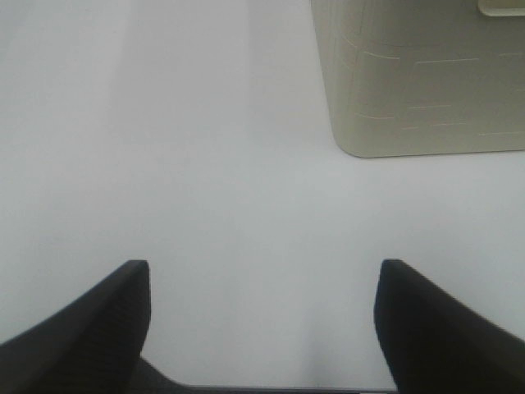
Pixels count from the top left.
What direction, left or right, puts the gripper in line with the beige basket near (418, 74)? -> Right
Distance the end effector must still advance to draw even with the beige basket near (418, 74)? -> 21.9 centimeters
